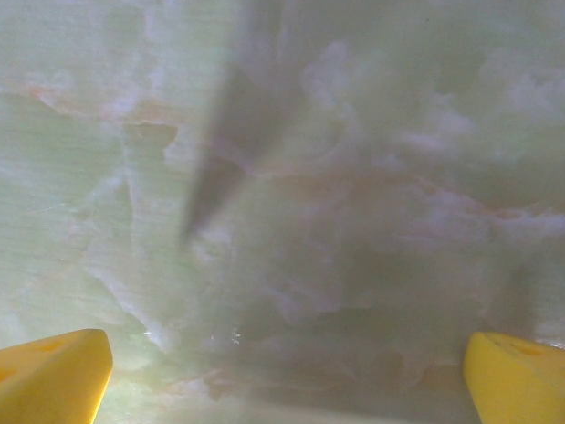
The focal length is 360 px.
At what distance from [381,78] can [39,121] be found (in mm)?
94

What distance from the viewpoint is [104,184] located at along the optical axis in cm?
10.0

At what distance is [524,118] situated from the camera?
0.08 metres

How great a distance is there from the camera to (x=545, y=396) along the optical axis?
64mm

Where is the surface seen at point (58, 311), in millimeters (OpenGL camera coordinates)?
(-68, -30, -108)

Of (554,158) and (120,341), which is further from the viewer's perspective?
(120,341)

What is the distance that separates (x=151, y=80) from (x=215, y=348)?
2.99 inches

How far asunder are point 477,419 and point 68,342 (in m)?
0.11

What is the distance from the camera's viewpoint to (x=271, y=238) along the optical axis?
96 millimetres

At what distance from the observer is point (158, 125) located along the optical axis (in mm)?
96

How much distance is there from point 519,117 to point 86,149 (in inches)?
4.41

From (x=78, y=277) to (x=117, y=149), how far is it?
0.132 ft

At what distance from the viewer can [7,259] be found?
10.8cm

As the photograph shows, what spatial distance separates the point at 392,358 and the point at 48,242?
104 mm

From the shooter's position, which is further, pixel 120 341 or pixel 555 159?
pixel 120 341

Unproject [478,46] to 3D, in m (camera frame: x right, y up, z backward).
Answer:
(0.046, 0.039, -0.083)

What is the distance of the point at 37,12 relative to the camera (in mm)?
96

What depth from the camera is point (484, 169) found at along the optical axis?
8.7 cm

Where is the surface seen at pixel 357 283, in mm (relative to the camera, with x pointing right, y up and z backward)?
(20, -19, -95)

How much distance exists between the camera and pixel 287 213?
0.310 ft
